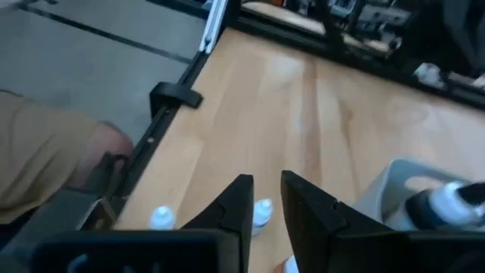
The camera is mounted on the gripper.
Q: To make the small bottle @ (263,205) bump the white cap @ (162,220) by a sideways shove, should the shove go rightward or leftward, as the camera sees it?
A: leftward
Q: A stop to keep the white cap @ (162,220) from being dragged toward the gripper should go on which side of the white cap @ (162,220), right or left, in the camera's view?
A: right
